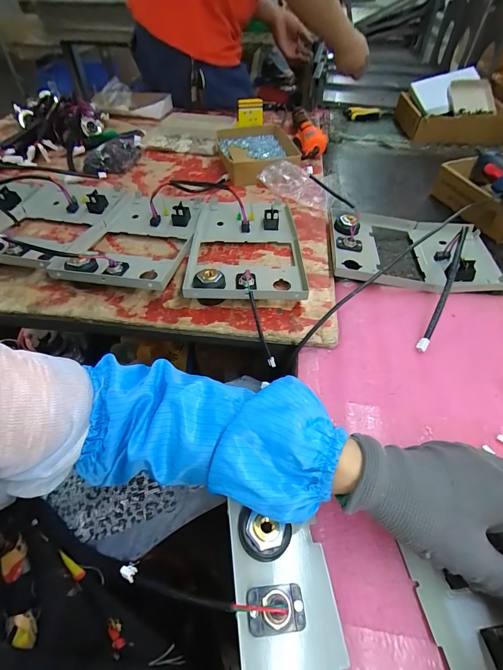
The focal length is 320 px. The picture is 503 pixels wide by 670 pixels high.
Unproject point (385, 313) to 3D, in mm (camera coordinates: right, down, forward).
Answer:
(169, -27, 407)

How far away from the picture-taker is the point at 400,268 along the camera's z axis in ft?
1.573

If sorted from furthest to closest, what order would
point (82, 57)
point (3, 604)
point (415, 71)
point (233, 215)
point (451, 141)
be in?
1. point (82, 57)
2. point (415, 71)
3. point (451, 141)
4. point (233, 215)
5. point (3, 604)

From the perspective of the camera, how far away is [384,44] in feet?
5.194

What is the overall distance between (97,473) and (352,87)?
134.2 centimetres

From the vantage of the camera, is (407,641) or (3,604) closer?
(407,641)

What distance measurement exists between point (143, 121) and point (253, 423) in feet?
2.783

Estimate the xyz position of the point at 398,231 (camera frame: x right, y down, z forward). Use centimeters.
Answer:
(23.9, -16.8, 52.1)

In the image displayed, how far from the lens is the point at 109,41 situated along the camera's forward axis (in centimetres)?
174.7

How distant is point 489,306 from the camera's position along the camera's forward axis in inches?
16.21

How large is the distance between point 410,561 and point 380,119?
0.999m

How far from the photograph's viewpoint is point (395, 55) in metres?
1.625

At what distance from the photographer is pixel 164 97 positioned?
2.771ft

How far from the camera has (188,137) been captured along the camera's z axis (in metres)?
0.732

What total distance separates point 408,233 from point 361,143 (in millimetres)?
388

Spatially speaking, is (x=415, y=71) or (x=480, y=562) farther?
(x=415, y=71)

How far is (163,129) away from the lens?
2.382 feet

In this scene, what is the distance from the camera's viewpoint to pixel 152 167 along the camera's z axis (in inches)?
25.90

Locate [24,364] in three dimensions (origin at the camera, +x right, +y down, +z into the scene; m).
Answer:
(-0.158, 0.020, 0.224)

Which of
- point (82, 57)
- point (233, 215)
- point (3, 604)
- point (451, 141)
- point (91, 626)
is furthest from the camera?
point (82, 57)

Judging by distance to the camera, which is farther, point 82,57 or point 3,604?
point 82,57

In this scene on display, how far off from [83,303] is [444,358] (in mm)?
434

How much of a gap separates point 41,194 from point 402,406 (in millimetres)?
636
